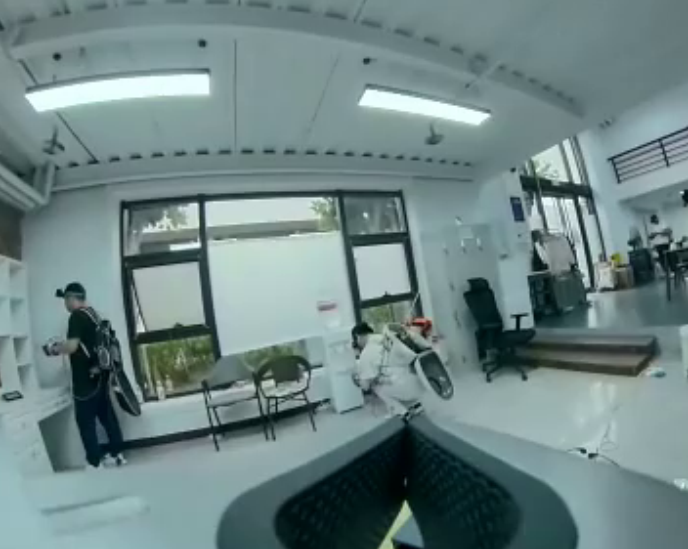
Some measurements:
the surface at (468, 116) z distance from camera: 81 inches
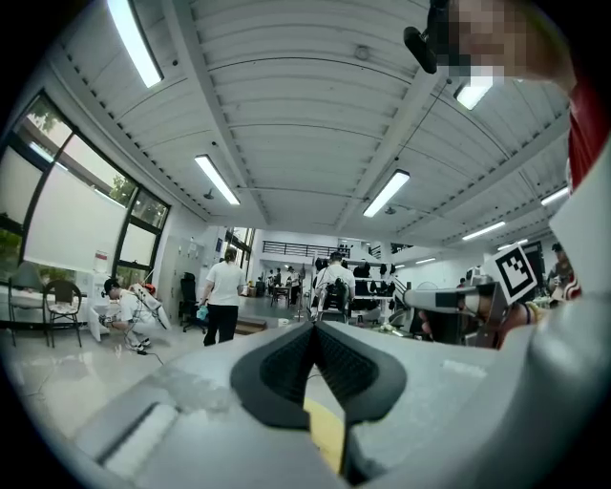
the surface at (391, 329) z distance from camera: 59 inches
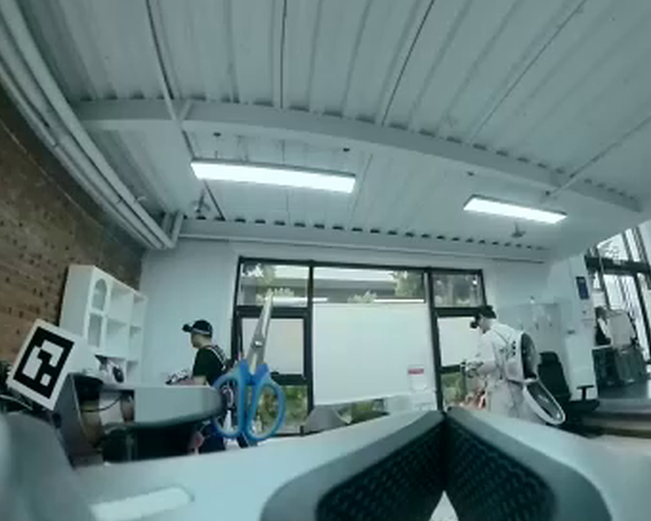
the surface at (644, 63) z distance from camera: 32 inches
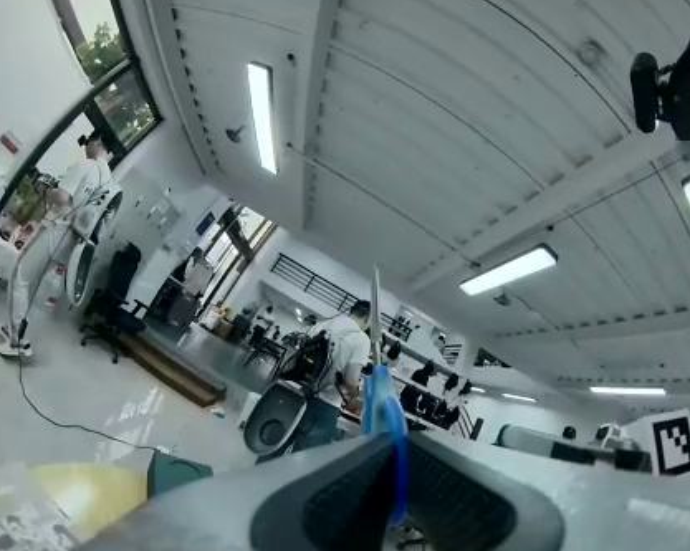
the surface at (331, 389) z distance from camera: 58 inches
